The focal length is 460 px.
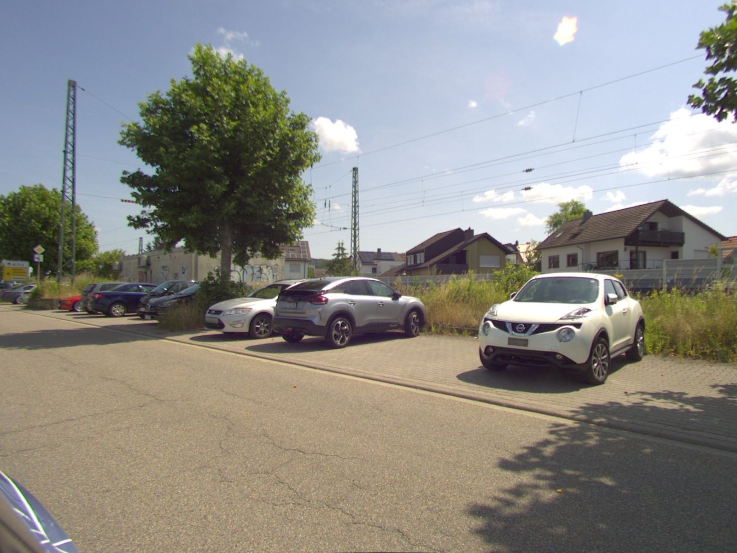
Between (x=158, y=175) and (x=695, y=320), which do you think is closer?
(x=695, y=320)

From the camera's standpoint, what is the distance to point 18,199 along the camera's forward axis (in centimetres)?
3778

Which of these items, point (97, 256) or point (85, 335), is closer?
point (85, 335)

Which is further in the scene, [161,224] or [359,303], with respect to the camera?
[161,224]

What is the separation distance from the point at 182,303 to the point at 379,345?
24.4 ft

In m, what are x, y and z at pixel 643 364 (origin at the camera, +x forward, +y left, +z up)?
(7.94, -4.88, -1.51)

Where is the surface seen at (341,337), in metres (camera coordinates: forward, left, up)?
(10.02, 0.58, -1.29)

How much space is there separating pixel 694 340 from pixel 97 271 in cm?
4573

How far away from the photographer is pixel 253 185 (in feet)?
47.3

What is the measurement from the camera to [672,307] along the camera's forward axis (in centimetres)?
989

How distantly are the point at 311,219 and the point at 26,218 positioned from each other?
31659 millimetres

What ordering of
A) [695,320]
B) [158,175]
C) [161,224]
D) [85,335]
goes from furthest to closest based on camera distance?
1. [161,224]
2. [85,335]
3. [158,175]
4. [695,320]

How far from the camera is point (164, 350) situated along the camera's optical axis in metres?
10.6

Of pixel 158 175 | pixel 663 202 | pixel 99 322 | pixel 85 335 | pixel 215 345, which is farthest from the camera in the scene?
pixel 663 202

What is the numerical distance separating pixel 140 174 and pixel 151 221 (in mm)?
1519

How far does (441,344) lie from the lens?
10778 mm

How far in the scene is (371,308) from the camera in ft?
34.7

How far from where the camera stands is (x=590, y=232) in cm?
4619

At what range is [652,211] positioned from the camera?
134 feet

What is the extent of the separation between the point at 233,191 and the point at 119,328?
606 centimetres

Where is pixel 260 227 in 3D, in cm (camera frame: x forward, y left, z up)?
(1562, 362, 159)

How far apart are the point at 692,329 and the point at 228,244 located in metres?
12.9

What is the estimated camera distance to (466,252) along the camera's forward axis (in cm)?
4805
